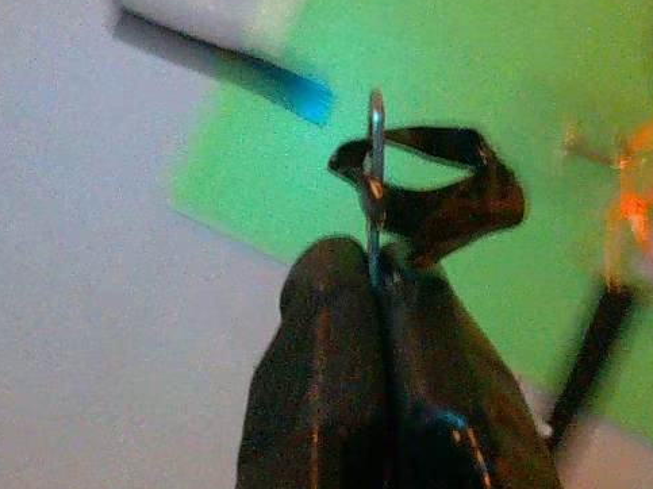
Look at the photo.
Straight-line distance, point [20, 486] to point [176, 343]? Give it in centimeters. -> approx 11.8 cm
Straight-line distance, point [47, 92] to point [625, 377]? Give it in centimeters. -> approx 31.9 cm
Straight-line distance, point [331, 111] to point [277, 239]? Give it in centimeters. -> approx 6.9 cm
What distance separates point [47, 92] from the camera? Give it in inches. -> Maybe 11.6 in.
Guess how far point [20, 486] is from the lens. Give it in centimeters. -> Around 29.7 cm.
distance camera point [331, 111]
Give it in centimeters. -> That's 27.1 cm.
